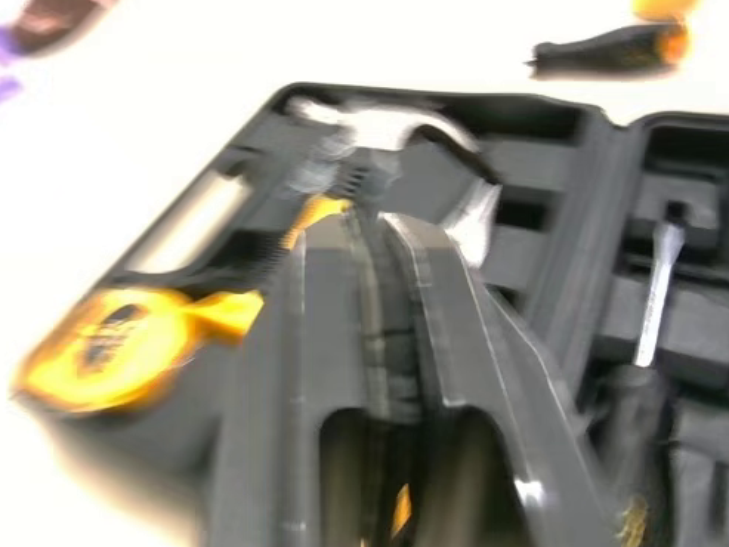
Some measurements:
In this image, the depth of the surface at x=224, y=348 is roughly 22.0 centimetres.
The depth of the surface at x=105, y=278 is 24.8 centimetres.
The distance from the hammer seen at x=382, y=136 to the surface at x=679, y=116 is 12.9 centimetres.
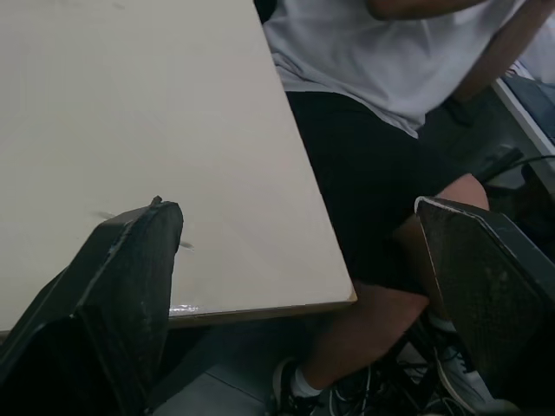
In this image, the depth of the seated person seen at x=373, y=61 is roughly 64.5 centimetres.
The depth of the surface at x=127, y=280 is 6.6 centimetres.
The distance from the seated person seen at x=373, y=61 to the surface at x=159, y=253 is 66.9 centimetres.
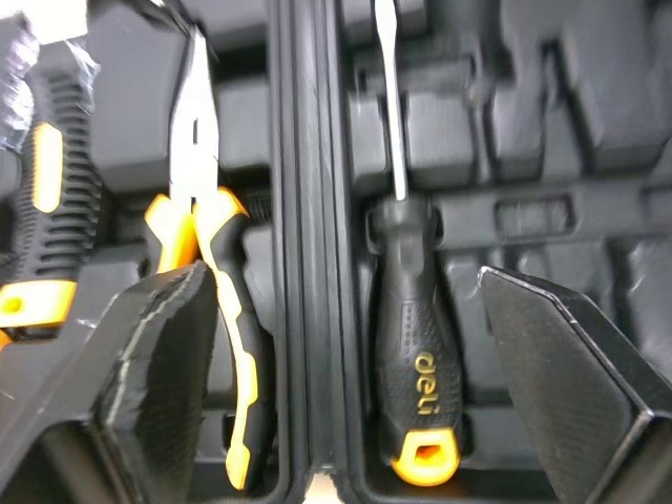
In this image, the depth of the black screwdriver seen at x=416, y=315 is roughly 13.0 centimetres.
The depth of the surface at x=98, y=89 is 18.5 centimetres.
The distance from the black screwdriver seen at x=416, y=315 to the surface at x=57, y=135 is 17.4 centimetres.
